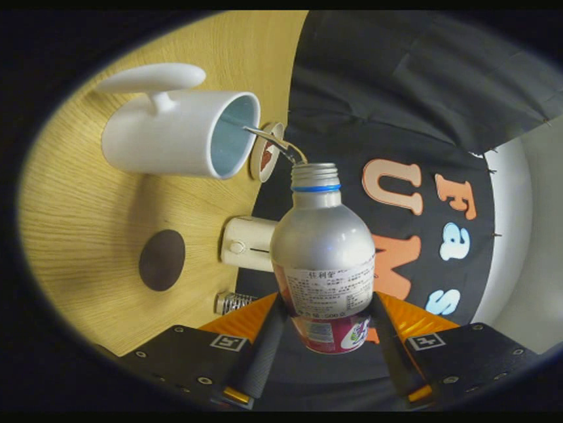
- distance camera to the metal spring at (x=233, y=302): 549 millimetres
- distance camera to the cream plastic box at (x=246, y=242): 493 millimetres
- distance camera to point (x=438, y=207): 800 millimetres
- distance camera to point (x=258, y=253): 490 millimetres
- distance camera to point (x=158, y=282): 265 millimetres
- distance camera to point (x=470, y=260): 725 millimetres
